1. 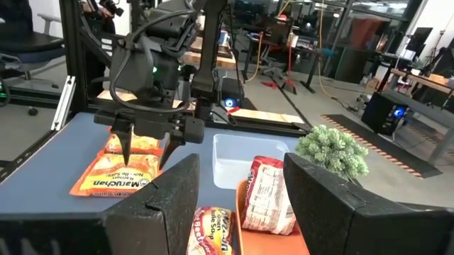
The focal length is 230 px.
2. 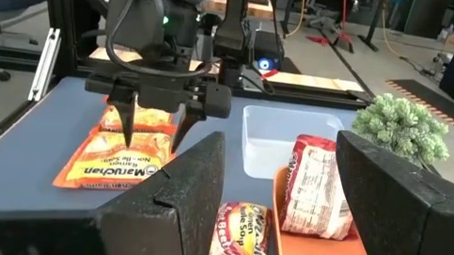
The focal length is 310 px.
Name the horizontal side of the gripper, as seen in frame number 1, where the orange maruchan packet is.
left
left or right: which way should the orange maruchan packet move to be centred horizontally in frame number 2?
right
